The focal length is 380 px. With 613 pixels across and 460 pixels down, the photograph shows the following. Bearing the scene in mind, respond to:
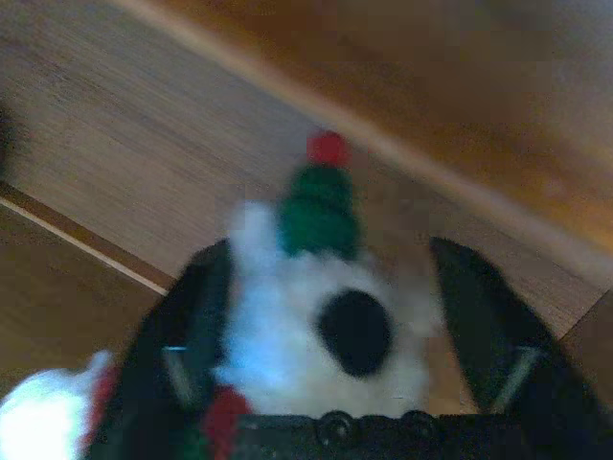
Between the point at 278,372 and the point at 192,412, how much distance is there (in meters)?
0.02

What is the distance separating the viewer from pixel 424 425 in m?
0.07

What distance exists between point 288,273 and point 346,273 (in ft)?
0.06

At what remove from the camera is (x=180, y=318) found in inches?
3.14

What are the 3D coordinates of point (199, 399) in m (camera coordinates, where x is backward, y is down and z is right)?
(-0.085, 0.038, -0.023)

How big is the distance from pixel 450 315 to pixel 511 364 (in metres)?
0.03

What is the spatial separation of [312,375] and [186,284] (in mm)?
38

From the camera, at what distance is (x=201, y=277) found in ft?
0.30

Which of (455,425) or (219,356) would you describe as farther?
(219,356)

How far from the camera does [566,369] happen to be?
0.07 metres

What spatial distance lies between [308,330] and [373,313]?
0.059ft

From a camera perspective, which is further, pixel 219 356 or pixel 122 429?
pixel 219 356

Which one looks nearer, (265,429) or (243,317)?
(265,429)

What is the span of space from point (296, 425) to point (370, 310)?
0.04m

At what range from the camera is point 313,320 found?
9.8cm

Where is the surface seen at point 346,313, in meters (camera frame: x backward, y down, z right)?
(-0.100, 0.022, 0.012)

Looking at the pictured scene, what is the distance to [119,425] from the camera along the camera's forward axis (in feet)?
0.21

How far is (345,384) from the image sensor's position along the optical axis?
0.09m

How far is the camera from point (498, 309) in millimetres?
81

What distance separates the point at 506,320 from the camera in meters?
0.08

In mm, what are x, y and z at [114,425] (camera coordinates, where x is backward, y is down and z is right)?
(-63, 33, -32)
